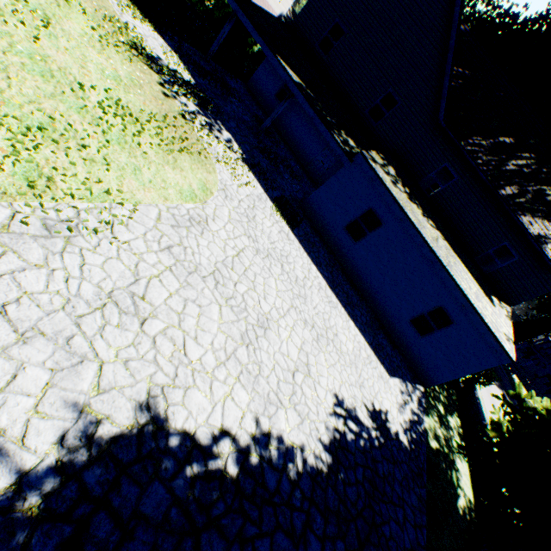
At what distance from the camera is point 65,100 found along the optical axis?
5.79 metres

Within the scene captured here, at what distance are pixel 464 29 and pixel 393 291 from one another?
17172 mm

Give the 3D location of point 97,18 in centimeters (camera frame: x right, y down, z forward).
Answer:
(-556, -803, 861)

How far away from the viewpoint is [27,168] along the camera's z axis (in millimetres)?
4395

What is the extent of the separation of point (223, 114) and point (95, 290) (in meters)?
10.9

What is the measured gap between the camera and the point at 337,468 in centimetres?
579

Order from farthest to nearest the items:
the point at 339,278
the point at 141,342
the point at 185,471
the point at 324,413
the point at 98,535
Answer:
the point at 339,278
the point at 324,413
the point at 141,342
the point at 185,471
the point at 98,535

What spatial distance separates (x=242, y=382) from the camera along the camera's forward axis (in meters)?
5.21

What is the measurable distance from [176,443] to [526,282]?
1733 cm

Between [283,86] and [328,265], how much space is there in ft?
42.5

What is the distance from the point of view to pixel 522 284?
13953 millimetres

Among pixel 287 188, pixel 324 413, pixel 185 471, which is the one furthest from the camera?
pixel 287 188

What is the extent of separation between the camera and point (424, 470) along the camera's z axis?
8.36 metres

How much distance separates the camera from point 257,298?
22.7 ft

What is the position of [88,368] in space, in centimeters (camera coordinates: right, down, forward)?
(-242, 120, 357)

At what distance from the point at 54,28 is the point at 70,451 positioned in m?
9.41

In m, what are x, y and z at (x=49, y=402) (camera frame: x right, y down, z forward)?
(-2.56, 1.44, 3.12)

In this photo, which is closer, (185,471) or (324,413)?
(185,471)

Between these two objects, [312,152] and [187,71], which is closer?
[187,71]

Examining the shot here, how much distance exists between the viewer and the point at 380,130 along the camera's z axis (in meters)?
15.4

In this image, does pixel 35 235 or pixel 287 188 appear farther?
pixel 287 188

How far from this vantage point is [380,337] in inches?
457

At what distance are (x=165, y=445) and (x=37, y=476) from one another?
135 cm
